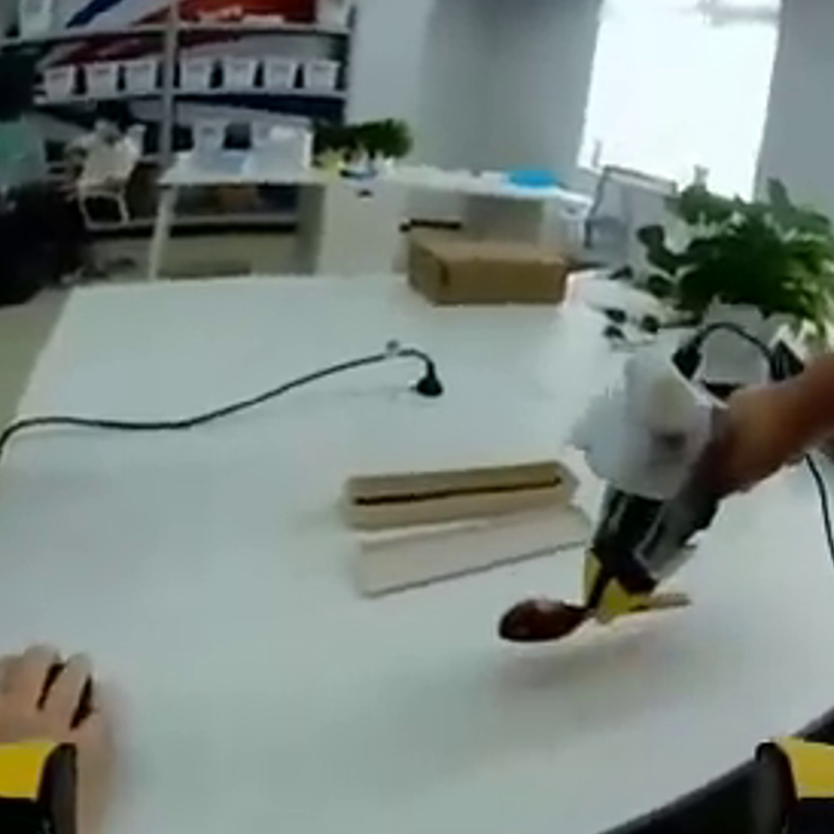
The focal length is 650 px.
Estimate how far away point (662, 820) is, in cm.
36.5
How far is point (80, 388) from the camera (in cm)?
75.4
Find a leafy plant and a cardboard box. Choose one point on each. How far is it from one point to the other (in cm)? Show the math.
Leafy plant: pixel (762, 254), depth ≈ 103.0 cm
Cardboard box: pixel (452, 269), depth ≈ 118.5 cm
Offset across the image ≈ 56.4 cm
Depth offset = 118.5 - 103.0 = 15.5 cm
Distance = √(offset across the image² + depth offset²) = √(56.4² + 15.5²) = 58.5 cm
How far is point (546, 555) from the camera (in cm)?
57.9
